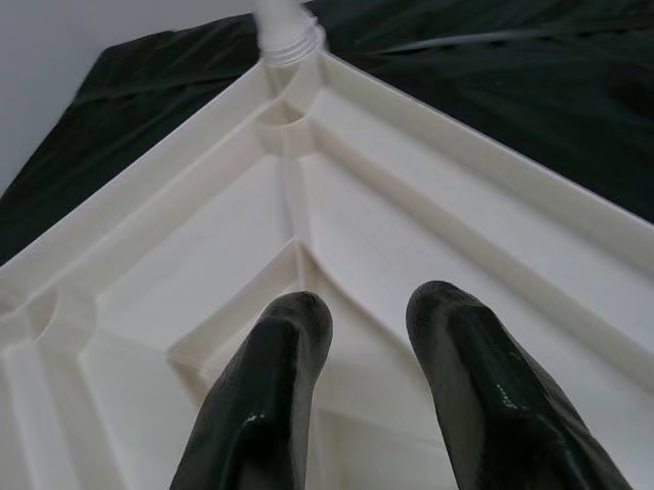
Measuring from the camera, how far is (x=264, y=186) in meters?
0.200

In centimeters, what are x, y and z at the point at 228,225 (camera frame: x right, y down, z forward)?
(-4.8, -0.9, 19.4)

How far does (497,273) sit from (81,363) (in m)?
0.173

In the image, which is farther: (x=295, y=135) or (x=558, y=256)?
(x=295, y=135)

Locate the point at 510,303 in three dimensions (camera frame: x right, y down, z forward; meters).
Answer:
(0.059, 0.019, 0.138)

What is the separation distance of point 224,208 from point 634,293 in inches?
6.48

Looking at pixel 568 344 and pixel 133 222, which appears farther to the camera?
pixel 133 222

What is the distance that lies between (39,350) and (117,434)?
6.3 centimetres

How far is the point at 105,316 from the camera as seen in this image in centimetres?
19.1

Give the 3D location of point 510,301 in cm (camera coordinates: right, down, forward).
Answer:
(5.9, 1.9, 13.8)

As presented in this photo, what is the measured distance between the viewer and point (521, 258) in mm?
141

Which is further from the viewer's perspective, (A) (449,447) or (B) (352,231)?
(B) (352,231)

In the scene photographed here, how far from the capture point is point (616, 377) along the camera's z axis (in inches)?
4.66

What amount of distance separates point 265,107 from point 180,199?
0.208 feet

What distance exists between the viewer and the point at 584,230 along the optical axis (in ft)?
0.453

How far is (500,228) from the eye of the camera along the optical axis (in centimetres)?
14.9

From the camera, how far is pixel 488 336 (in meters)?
0.069

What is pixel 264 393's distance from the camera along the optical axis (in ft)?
0.200

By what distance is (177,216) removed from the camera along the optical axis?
0.206m

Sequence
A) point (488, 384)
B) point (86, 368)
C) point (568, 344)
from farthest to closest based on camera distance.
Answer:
point (86, 368), point (568, 344), point (488, 384)

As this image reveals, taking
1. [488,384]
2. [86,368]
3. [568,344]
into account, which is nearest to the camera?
[488,384]

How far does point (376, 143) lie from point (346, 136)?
0.015 metres

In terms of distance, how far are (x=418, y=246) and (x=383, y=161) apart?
4.3 cm
